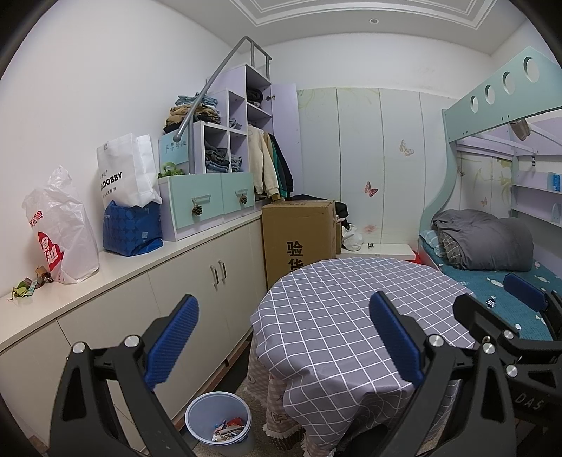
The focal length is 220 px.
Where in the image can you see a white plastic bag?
(67,229)

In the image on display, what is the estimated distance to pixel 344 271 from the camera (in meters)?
0.648

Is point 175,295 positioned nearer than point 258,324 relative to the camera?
No

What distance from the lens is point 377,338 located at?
1.140ft

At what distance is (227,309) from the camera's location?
107.6 centimetres

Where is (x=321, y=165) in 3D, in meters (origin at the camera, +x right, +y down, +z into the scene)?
(0.349, -0.609, 1.845)

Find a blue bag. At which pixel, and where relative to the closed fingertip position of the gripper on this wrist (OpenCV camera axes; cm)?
[132, 225], offset (-58.4, -6.7, 56.2)

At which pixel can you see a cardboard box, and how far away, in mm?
(299, 236), 1339 mm

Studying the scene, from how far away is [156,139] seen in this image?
104.1cm

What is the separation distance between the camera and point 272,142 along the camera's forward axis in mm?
1602

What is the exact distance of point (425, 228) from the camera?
5.325 ft

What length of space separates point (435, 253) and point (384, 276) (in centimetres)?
113.0

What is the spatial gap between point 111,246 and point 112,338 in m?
0.452

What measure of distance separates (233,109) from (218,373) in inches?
68.05

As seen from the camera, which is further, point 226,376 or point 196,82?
point 196,82

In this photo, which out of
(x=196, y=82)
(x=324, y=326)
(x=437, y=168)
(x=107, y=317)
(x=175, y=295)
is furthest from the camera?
(x=437, y=168)

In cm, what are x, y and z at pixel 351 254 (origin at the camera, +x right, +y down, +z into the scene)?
(54.5, 16.2, 163.5)

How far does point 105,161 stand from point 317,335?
0.963 metres

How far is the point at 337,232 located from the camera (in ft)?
5.327

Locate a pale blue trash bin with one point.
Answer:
(197, 415)

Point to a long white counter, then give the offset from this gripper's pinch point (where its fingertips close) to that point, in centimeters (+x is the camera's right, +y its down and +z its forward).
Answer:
(197, 243), offset (-36.3, 0.5, 74.1)

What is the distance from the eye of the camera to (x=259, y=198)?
159.0 cm
